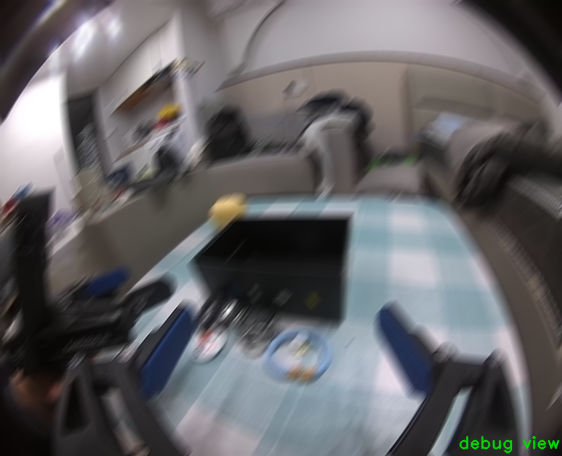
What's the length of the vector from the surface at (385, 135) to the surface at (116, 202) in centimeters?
196.6
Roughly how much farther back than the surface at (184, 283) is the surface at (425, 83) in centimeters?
82.6
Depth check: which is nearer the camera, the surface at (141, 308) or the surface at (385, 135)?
surface at (141, 308)
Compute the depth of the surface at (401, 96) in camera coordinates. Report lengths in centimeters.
136.2
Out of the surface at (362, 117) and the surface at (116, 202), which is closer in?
surface at (116, 202)
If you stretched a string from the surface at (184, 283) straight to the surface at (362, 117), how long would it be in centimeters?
145.5
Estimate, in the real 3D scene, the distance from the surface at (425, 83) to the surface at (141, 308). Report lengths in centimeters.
212.1
